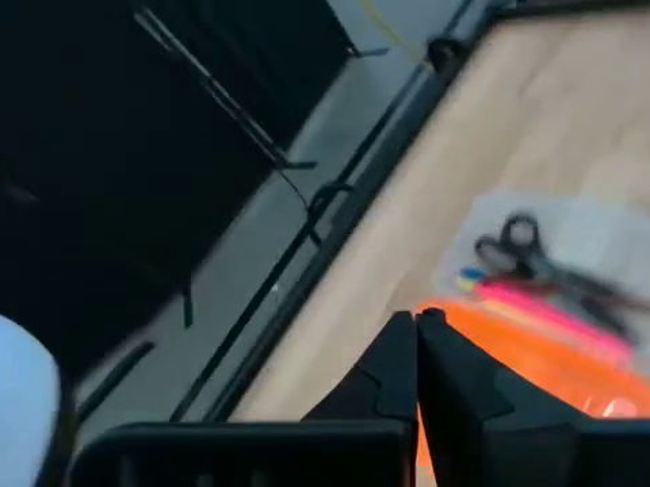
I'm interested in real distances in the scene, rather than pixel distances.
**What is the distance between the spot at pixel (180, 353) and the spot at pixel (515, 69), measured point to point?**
Just about 184.4 cm.

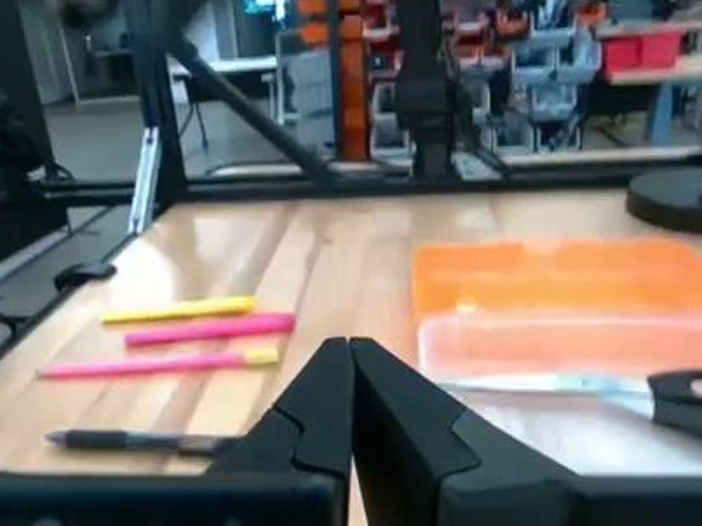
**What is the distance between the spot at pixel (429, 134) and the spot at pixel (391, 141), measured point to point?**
Just about 164.7 cm.

